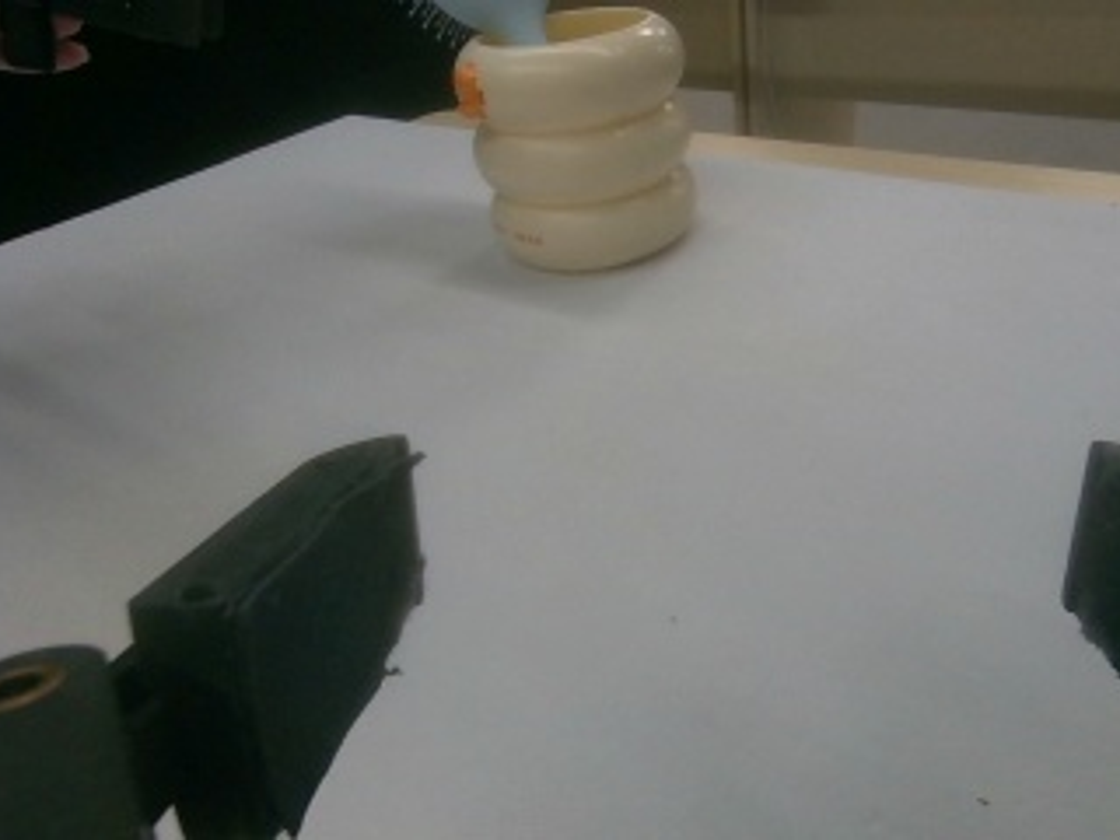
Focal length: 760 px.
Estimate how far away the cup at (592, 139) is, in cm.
34.1
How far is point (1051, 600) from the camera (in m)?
0.192
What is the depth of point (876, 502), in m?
0.226
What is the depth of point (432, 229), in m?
0.424
